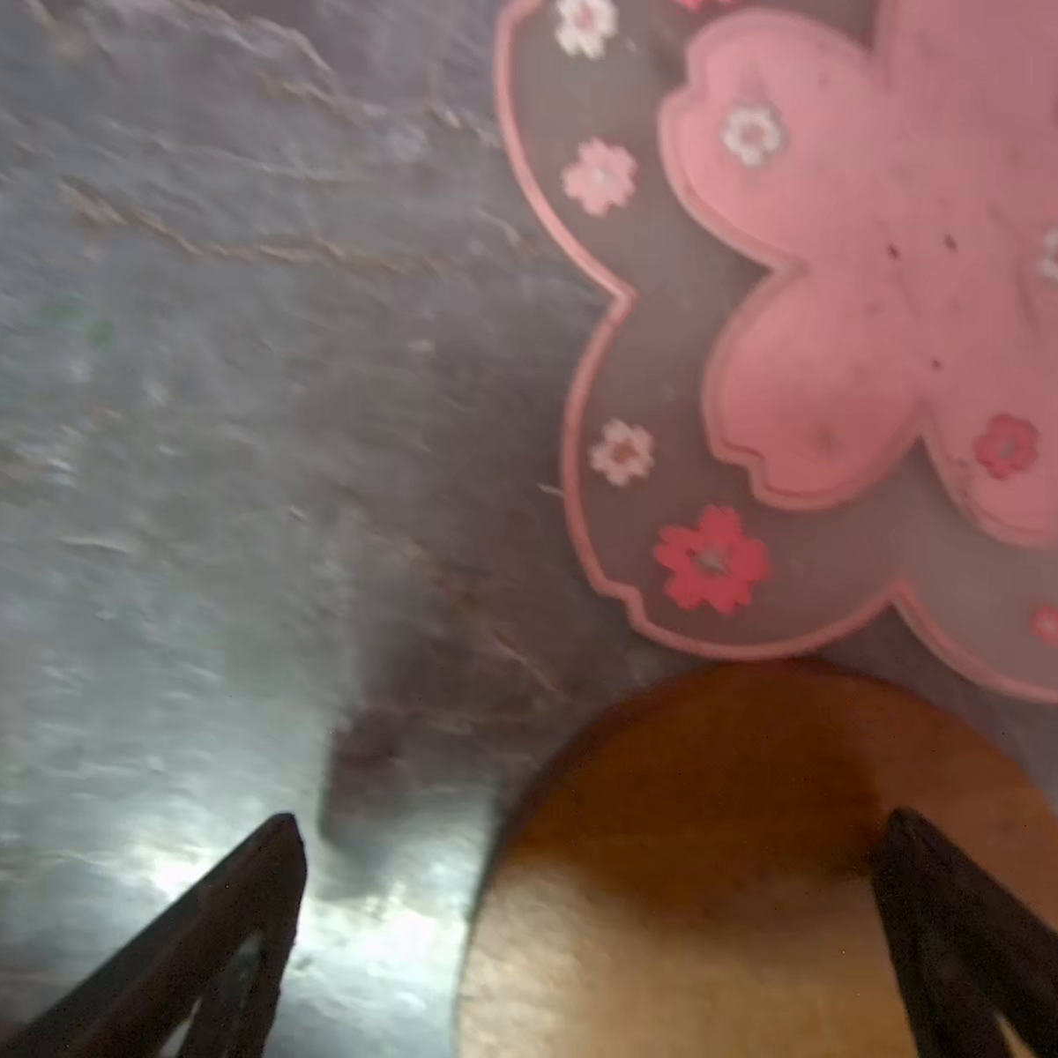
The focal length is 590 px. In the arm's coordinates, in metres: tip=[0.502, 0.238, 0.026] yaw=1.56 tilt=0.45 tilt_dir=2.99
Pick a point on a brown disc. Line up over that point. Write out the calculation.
Brown disc: at (676, 923)
Going straight down, the gripper lands at: (583, 856)
Offset right in the picture ≈ 0.014 m
Offset up in the picture ≈ -0.009 m
Picture right, in the arm's axes = (cos(yaw), sin(yaw)) = (cos(1.56), sin(1.56)) = (0.011, 1.000)
Picture up, in the arm's axes = (-sin(yaw), cos(yaw)) = (-1.000, 0.011)
Move = offset right × picture right + offset up × picture up = 0.014 × (0.011, 1.000) + (-0.009) × (-1.000, 0.011) = (0.009, 0.014) m
New position = tip + move = (0.502, 0.238) + (0.009, 0.014) = (0.511, 0.252) m
Distance to move = √(0.009² + 0.014²) = 0.017 m
Lined up before the move (within 0.02 m)? 0.017 < 0.02, so yes
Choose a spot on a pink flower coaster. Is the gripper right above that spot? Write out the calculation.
Pink flower coaster: at (964, 240)
Going straight down, the gripper lands at: (583, 856)
Offset right in the picture ≈ 0.064 m
Offset up in the picture ≈ 0.095 m
Picture right, in the arm's axes = (cos(yaw), sin(yaw)) = (cos(1.56), sin(1.56)) = (0.011, 1.000)
Picture up, in the arm's axes = (-sin(yaw), cos(yaw)) = (-1.000, 0.011)
Move = offset right × picture right + offset up × picture up = 0.064 × (0.011, 1.000) + 0.095 × (-1.000, 0.011) = (-0.094, 0.065) m
New position = tip + move = (0.502, 0.238) + (-0.094, 0.065) = (0.408, 0.303) m
Distance to move = √((-0.094)² + 0.065²) = 0.114 m
Lined up (within 0.02 m)? 0.114 ≥ 0.02, so no
